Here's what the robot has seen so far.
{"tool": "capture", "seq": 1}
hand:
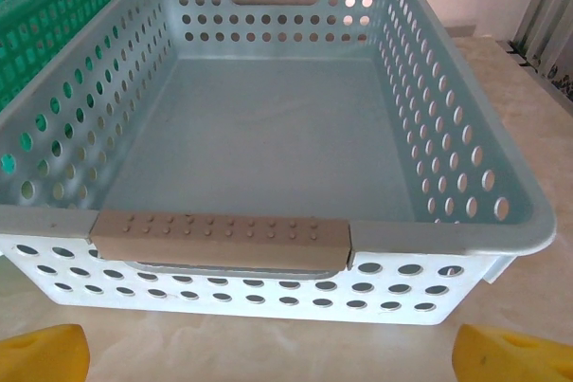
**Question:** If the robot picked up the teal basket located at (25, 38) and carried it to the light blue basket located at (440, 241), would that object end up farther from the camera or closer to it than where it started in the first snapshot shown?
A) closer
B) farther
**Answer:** A

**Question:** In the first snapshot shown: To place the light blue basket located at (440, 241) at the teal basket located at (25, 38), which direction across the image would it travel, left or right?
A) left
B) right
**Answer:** A

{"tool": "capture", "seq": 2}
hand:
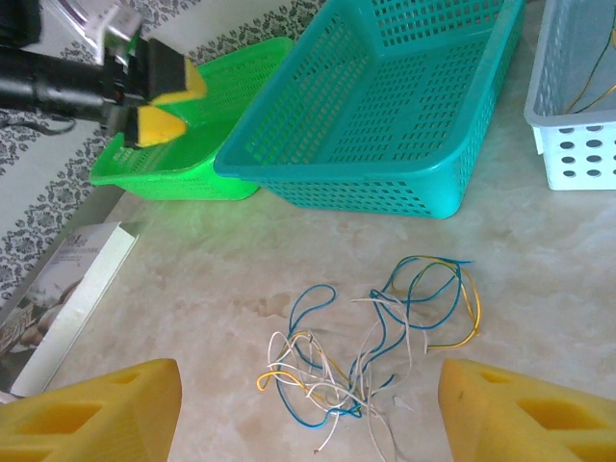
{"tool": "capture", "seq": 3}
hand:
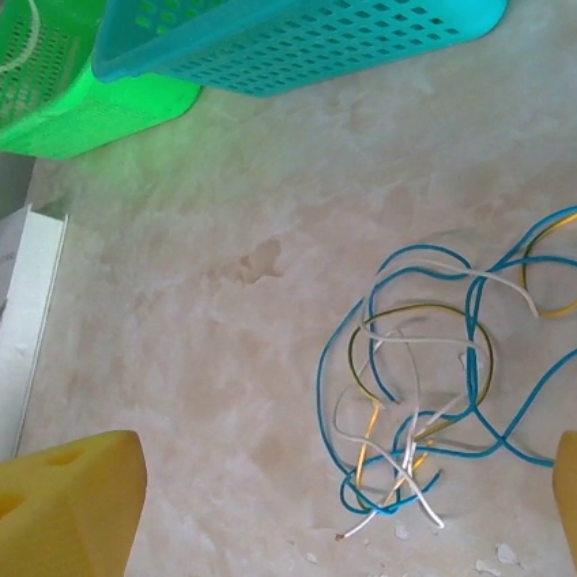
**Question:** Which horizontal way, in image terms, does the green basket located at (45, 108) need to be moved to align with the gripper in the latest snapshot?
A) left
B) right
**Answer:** B

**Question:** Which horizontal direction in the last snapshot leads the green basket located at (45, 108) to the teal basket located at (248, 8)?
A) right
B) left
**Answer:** A

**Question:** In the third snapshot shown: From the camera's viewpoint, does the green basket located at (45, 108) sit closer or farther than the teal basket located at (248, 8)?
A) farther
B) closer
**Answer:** A

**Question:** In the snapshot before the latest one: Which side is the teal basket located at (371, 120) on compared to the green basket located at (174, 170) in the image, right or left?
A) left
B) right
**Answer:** B

